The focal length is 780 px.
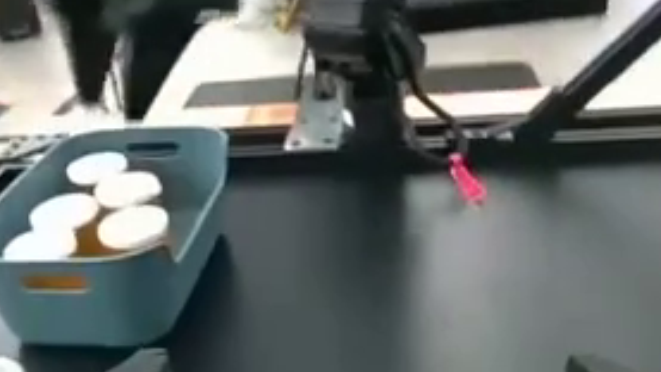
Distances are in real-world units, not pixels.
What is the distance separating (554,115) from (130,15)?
402 mm

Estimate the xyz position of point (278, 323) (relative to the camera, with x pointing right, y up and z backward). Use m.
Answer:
(-0.036, -0.092, -0.509)

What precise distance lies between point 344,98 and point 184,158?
0.558 feet

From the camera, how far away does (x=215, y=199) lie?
0.57m

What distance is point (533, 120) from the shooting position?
0.69 m

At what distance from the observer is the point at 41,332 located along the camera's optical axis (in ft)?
1.60

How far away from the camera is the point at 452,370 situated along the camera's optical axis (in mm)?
455

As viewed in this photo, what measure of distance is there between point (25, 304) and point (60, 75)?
338.6 centimetres

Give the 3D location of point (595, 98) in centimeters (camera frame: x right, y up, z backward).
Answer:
(24.9, 8.1, -74.7)

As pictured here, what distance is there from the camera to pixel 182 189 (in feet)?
2.06

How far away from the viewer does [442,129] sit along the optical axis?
722 millimetres

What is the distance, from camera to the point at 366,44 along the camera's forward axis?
645mm

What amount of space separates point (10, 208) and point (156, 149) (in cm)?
12.6

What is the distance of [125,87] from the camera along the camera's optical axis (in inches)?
18.67

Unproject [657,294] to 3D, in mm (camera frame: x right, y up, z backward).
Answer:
(213, -71, -506)

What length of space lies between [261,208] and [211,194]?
0.06m

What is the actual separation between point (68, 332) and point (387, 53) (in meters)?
0.34

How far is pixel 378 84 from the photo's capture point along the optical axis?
688 mm
